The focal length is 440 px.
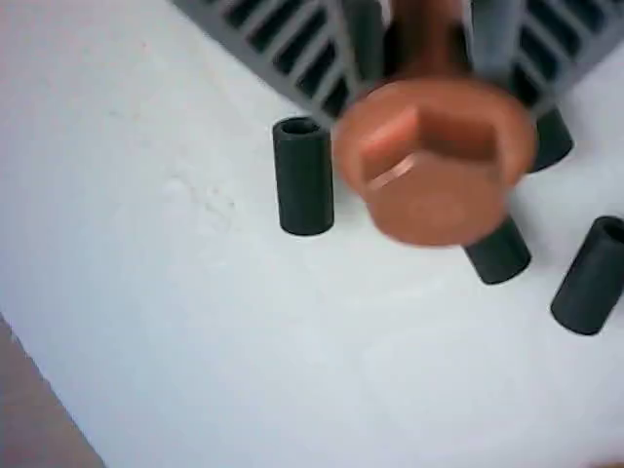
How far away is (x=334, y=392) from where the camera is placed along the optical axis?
23.3 cm

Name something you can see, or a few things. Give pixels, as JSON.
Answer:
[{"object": "copper bolt", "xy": [435, 162]}]
